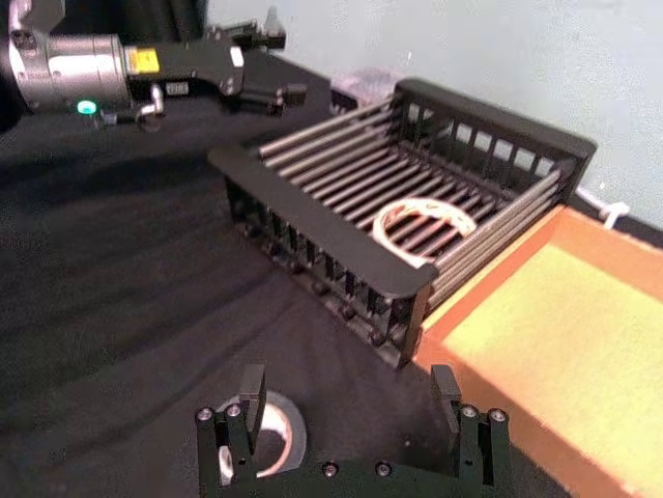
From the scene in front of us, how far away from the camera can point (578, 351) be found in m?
0.294

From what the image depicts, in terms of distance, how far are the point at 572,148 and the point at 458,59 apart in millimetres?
229

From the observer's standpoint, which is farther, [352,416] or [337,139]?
[337,139]

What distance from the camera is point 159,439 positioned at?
251 mm

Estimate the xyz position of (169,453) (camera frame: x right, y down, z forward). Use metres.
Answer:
(-0.099, 0.120, 0.244)

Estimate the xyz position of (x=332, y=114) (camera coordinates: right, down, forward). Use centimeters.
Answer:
(-0.3, -20.5, 59.5)

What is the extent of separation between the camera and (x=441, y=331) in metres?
0.289

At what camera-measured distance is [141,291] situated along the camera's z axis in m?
0.342

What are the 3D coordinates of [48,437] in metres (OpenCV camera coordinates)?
(-0.178, 0.113, 0.251)

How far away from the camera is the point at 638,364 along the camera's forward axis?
286mm

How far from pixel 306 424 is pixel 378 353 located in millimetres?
71

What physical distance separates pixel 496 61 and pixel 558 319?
12.28 inches

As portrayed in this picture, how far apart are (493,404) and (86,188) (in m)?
0.461

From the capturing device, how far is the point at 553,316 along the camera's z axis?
1.042 ft

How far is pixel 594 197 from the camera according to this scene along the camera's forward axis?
0.428m

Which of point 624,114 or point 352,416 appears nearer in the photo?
point 352,416

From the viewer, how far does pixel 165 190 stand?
45.2 centimetres

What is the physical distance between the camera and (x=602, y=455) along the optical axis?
24.1cm

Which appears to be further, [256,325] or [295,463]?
[256,325]

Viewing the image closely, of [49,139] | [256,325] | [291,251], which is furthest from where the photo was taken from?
[49,139]

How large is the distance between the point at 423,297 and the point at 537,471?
12.2 cm

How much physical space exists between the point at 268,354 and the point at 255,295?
60mm

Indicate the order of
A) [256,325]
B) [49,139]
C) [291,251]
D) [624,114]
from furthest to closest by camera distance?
[49,139]
[624,114]
[291,251]
[256,325]
